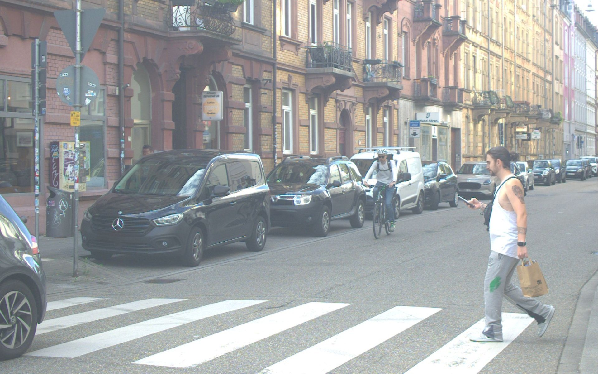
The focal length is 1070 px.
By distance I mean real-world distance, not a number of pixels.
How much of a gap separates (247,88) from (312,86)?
17.6 ft

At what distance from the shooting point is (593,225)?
25.9 meters

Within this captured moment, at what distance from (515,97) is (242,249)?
49511 mm

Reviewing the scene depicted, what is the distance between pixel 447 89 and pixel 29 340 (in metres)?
43.3

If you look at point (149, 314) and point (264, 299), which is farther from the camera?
point (264, 299)

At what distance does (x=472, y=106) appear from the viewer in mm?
55186

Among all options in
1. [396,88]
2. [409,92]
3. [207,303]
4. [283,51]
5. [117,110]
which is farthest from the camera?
[409,92]

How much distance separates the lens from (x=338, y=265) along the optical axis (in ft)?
54.2

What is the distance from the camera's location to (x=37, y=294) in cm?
837

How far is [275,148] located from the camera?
106 ft

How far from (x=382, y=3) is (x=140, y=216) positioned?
26826mm

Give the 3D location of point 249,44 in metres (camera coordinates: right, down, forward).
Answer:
(-1.23, -3.54, 27.36)

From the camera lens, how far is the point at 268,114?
3186 cm

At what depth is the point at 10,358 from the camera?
8.17 metres

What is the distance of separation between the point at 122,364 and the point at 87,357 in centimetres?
34

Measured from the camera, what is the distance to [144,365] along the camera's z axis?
809 cm

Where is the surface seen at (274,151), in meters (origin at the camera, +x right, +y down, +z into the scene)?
(-0.68, -0.94, 32.15)

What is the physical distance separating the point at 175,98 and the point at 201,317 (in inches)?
617

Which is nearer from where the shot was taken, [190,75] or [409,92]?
[190,75]

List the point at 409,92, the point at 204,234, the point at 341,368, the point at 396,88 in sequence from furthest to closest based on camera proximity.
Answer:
1. the point at 409,92
2. the point at 396,88
3. the point at 204,234
4. the point at 341,368

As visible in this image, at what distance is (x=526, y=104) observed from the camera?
7618 cm

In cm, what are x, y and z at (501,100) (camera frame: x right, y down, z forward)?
(1189, -479, 6208)

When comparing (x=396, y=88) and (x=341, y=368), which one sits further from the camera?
(x=396, y=88)
